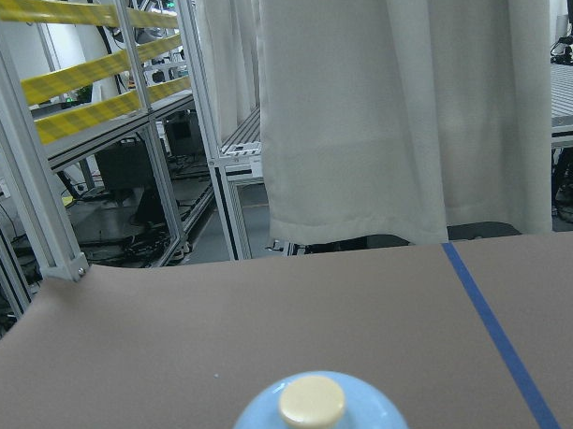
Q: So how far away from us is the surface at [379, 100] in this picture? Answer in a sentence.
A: The photo places the surface at [379, 100] at a depth of 37.5 in.
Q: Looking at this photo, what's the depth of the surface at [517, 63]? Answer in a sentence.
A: The depth of the surface at [517, 63] is 32.5 in.
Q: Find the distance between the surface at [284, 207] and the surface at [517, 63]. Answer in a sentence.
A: The vector from the surface at [284, 207] to the surface at [517, 63] has a length of 22.3 in.
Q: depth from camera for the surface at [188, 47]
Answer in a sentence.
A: Along the camera's viewing axis, the surface at [188, 47] is 37.2 in out.
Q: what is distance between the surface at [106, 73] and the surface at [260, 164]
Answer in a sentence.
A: The surface at [106, 73] and the surface at [260, 164] sit about 48.8 in from each other.
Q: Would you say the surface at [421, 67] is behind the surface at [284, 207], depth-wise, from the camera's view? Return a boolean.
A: false
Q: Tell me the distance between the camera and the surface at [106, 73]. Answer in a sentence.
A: Measured from the camera, the surface at [106, 73] is 75.2 in away.
